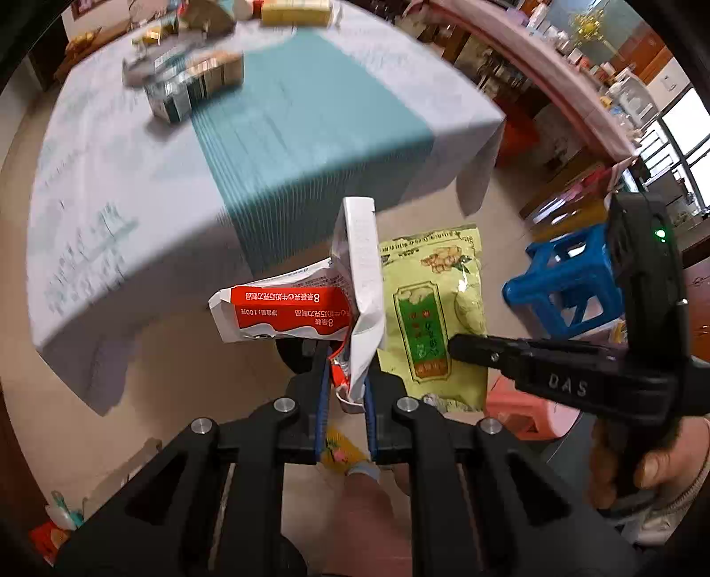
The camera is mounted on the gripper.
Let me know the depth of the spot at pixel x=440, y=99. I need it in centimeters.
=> around 29.5 centimeters
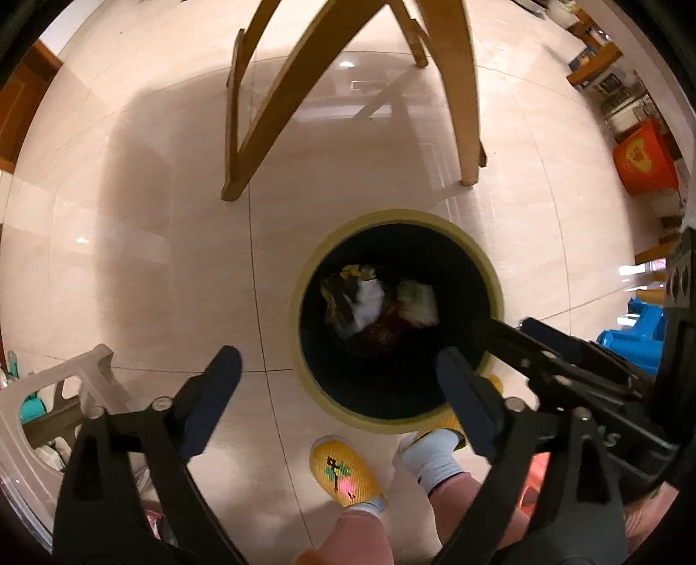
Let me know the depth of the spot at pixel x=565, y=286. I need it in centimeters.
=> around 54.3 centimeters
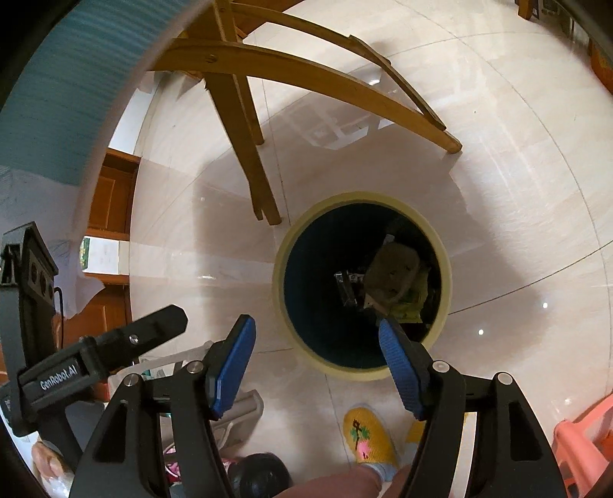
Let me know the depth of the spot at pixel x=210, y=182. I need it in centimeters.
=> around 87.7 centimeters
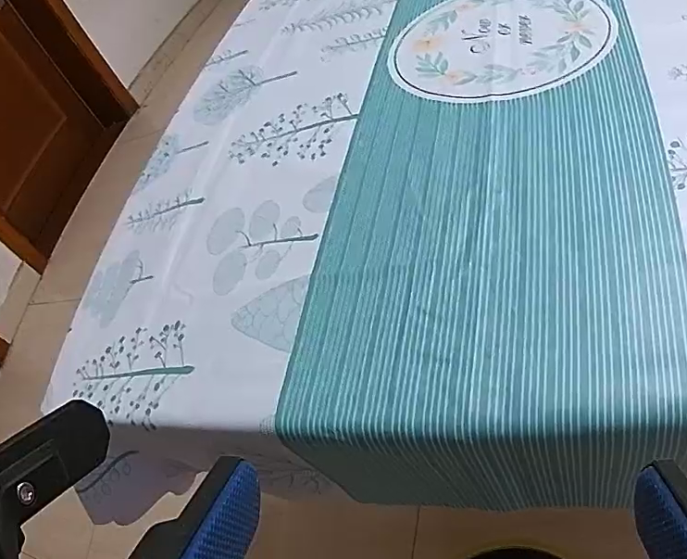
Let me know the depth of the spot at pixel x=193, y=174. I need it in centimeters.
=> around 50.0 centimeters
